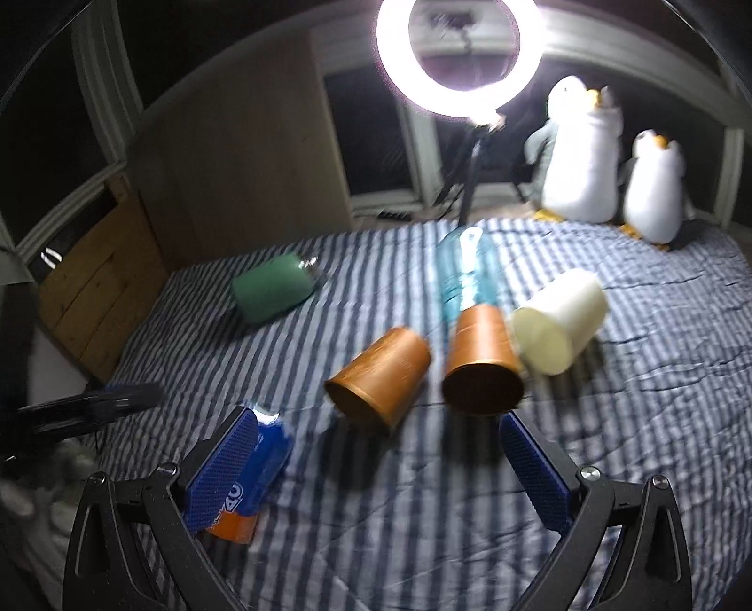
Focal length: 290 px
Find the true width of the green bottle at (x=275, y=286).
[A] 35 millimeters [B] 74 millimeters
B
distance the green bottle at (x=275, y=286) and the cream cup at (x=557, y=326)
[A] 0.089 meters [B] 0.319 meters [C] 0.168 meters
B
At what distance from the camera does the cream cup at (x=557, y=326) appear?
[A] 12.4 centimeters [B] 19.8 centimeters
B
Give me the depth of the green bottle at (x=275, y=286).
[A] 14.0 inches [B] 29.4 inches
A
